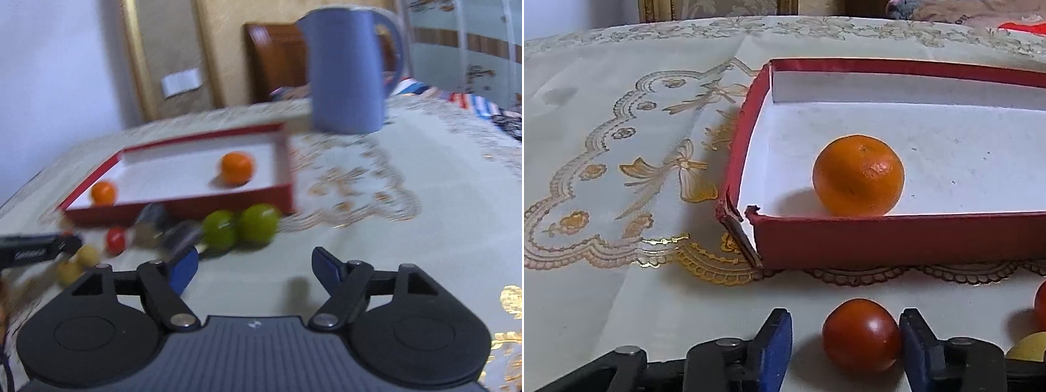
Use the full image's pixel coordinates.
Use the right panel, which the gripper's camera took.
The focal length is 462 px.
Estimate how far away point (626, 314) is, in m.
0.167
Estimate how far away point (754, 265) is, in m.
0.191
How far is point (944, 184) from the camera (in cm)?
26.3
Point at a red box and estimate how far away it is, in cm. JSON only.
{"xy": [972, 231], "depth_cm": 18.7}
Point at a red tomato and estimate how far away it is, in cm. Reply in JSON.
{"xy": [862, 336], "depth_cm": 13.9}
